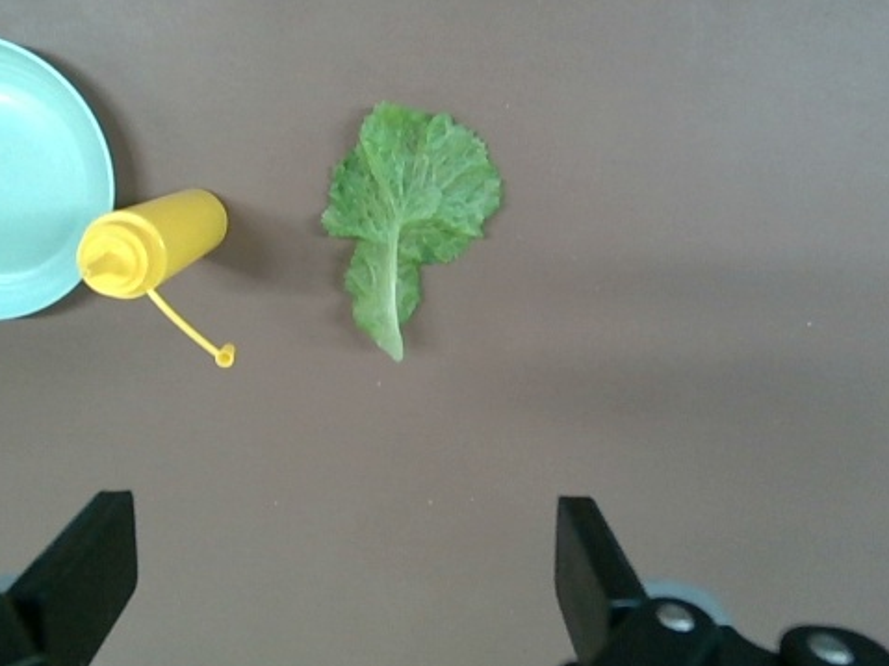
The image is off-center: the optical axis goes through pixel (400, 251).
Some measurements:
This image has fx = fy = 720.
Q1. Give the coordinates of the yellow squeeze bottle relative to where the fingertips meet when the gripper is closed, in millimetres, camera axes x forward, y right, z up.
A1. (214, -121, 66)

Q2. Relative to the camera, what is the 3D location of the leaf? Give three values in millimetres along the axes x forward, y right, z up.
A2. (492, 13, 43)

